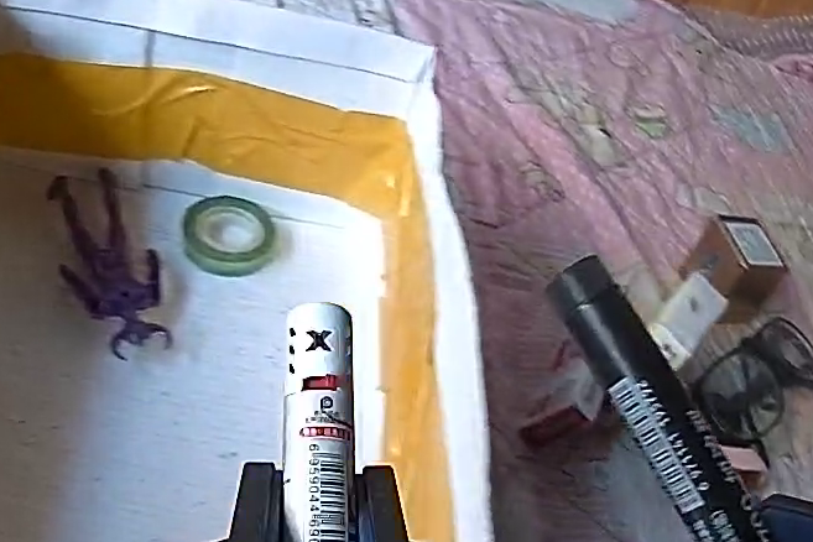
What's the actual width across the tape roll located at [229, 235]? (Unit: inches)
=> Around 1.9 in across.
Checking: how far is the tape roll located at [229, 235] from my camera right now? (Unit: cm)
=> About 39.0 cm from the camera.
